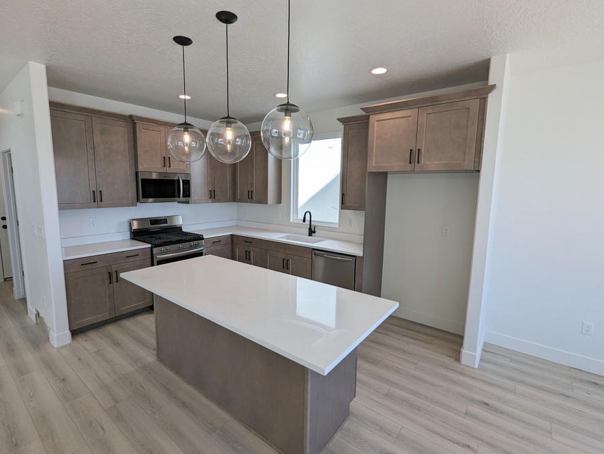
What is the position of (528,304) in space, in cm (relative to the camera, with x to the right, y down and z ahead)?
(222, 76, 303)

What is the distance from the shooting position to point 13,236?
402 cm

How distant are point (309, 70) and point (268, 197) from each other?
2189mm

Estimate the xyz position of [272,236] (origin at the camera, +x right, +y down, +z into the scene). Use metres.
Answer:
(-0.44, 0.13, 4.30)

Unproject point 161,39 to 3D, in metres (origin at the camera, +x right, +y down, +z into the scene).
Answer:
(-1.04, -1.38, 2.08)

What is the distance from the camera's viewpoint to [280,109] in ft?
5.54

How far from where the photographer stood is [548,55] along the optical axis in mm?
2424

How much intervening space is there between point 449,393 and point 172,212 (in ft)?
13.3

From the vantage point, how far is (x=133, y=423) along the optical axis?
6.60ft

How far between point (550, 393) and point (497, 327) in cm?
76

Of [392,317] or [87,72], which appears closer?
[87,72]

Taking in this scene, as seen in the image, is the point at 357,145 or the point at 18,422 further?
the point at 357,145

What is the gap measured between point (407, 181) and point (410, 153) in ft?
2.14

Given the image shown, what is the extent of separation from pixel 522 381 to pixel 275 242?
2.89 metres

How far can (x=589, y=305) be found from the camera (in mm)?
2768

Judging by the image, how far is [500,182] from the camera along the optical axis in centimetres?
304

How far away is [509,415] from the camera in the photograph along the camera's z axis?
2257 mm

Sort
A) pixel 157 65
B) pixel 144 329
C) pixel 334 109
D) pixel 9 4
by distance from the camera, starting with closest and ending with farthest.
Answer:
1. pixel 9 4
2. pixel 157 65
3. pixel 144 329
4. pixel 334 109

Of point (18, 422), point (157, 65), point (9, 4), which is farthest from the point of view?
point (157, 65)

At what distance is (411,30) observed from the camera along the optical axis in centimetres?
202

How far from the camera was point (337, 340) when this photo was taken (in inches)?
58.0

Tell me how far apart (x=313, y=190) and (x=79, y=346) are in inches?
133
